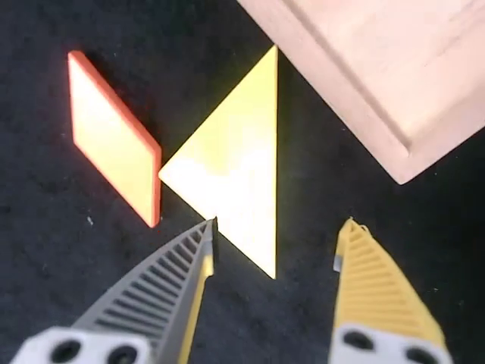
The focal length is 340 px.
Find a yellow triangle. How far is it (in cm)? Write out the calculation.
Location: (235, 170)
Edges: (167, 161), (276, 162)
Size in pixels = sqrt((276 - 167)^2 + (162 - 161)^2) = 109 px
Real size ≈ 4.6 cm
Depth = focal length * real size / size in pixels = 340 * 4.6 / 109 = 14.3 cm
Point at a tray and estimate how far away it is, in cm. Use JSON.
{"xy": [364, 114], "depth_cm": 13.2}
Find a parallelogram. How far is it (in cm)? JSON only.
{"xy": [114, 136], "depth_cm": 14.6}
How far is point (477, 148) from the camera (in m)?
0.136
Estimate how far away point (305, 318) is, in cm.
17.2
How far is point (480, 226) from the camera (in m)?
0.147
